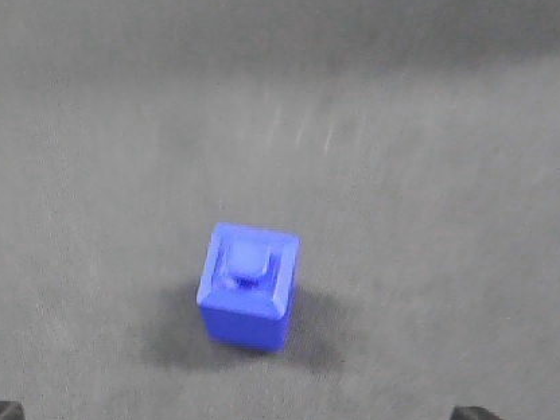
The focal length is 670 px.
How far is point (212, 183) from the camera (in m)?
0.437
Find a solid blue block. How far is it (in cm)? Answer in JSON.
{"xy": [245, 295], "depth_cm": 33.4}
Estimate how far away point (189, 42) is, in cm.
47.7
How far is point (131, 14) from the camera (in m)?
0.489
